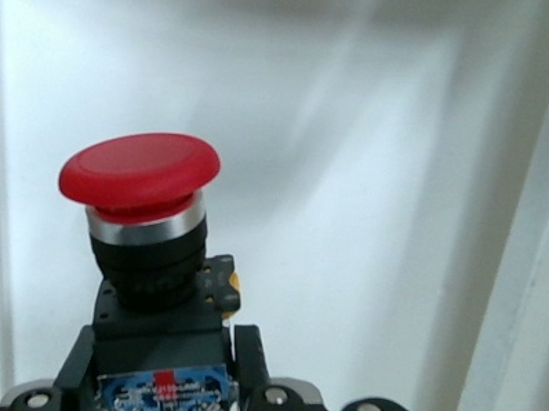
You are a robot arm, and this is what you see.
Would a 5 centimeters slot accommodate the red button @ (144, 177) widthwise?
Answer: yes
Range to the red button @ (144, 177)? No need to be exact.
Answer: approx. 12 centimeters
